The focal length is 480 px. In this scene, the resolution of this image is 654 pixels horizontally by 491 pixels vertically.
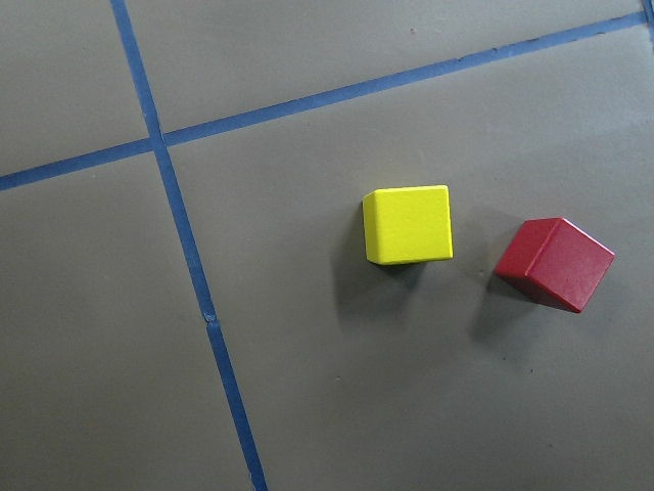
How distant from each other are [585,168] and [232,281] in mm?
288

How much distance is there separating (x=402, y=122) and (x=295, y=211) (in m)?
0.106

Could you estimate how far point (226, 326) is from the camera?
0.348m

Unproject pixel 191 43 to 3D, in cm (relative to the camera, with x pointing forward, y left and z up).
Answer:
(34.7, 9.9, 15.0)

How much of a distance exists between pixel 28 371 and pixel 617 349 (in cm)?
44.4

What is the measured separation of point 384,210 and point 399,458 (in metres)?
0.191

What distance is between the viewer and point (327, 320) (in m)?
0.355

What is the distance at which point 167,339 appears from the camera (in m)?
0.344

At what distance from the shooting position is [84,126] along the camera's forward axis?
1.113 ft

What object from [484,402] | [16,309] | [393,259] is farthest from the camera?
[484,402]

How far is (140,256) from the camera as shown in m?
0.342

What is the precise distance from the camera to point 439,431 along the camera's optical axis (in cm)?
36.2

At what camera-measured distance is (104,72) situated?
1.118 ft

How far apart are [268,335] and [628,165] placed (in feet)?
1.032

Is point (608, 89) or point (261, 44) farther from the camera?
point (608, 89)

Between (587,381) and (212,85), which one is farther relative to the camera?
(587,381)

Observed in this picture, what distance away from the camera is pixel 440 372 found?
363 millimetres

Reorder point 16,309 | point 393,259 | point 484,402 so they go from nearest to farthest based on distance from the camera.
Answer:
1. point 393,259
2. point 16,309
3. point 484,402

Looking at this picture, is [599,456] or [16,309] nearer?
[16,309]

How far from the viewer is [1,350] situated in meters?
0.332

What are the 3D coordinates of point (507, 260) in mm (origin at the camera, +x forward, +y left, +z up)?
(355, -134, -9)

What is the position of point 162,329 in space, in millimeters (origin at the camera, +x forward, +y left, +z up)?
(343, 119, -59)

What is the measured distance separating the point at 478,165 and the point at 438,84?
0.069 meters
